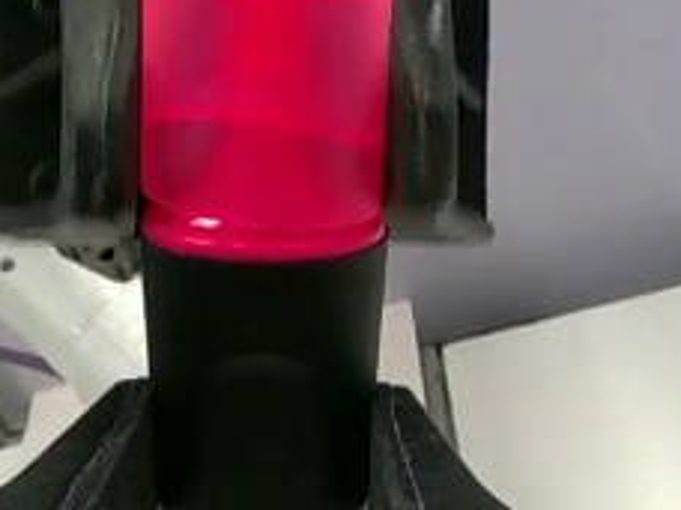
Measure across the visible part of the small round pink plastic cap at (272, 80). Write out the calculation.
Actual size ≈ 2.5 cm
Opposite edges: (144, 80), (386, 80)
Size in the image = 386 - 144 = 242 px
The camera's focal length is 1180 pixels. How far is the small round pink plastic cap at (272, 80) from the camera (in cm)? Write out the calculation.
Depth = focal length * actual size / size in the image = 1180 * 2.5 / 242 = 12.2 cm
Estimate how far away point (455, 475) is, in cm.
11.0
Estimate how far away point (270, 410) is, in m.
0.133
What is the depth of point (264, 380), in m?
0.131
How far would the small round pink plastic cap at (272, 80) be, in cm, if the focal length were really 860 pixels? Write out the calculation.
Depth = focal length * actual size / size in the image = 860 * 2.5 / 242 = 8.9 cm
